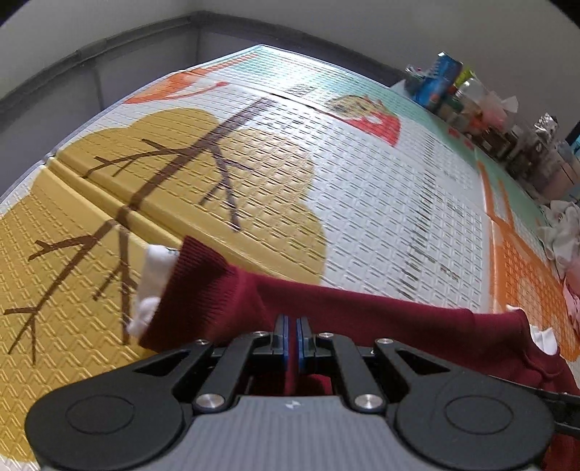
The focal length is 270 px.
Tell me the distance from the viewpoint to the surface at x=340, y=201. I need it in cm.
24.9 cm.

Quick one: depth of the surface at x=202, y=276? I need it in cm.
12.0 cm.

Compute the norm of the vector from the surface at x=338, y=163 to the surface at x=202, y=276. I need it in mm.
215 mm.

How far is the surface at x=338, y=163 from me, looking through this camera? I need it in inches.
11.1 in.

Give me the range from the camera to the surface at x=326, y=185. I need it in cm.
25.7 cm.

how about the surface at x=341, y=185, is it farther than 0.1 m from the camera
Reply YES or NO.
YES.

